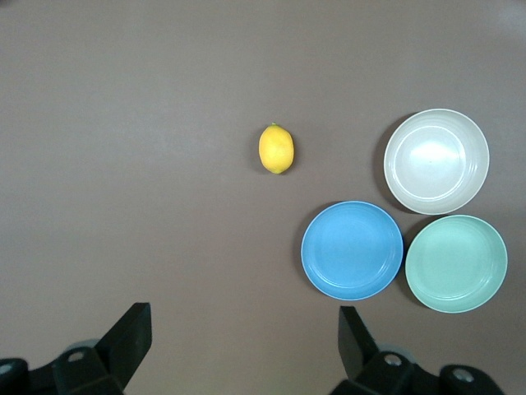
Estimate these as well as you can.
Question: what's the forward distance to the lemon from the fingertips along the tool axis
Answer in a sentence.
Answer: The lemon lies ahead of the gripper tips, along the gripper axis, by 0.411 metres.

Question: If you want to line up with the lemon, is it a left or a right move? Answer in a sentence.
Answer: The side of the gripper that the lemon is on is the right.

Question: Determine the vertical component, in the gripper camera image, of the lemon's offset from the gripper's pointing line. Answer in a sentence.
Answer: In the wrist view, the vertical jog that puts the tool tip in line with the lemon is 0.124 metres up.

